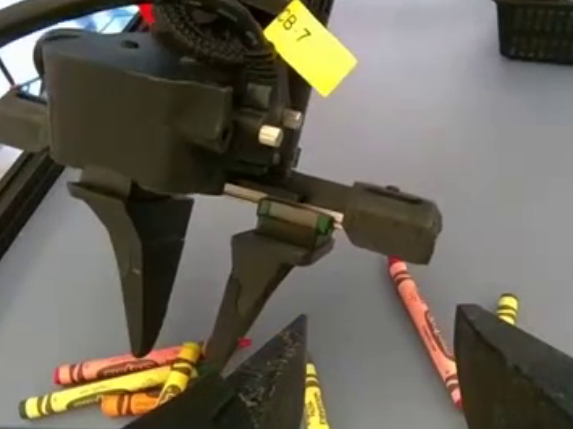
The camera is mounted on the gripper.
<question>Scanning the photo from its right edge to its left, does the centre come after or before the red crayon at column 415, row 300?</question>
<answer>after</answer>
<question>In this photo, which way should my eyes move to go from the red crayon to the yellow tag at column 304, row 41, left or right?</question>
<answer>left</answer>
<question>Would a line sliding down from the top of the photo reach the yellow tag at column 304, row 41 before the red crayon?</question>
<answer>yes</answer>
<question>If the robot must leave behind whichever item appears nearer the bottom of the photo, which of the yellow tag at column 304, row 41 or the red crayon does it take?</question>
<answer>the yellow tag</answer>
